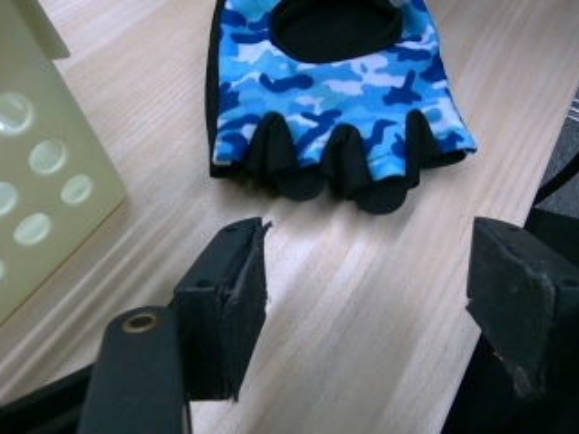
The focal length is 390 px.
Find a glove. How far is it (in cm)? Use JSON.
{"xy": [332, 111], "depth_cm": 13.7}
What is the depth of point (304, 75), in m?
0.140
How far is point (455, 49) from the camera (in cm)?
19.3
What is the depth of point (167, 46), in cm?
17.6
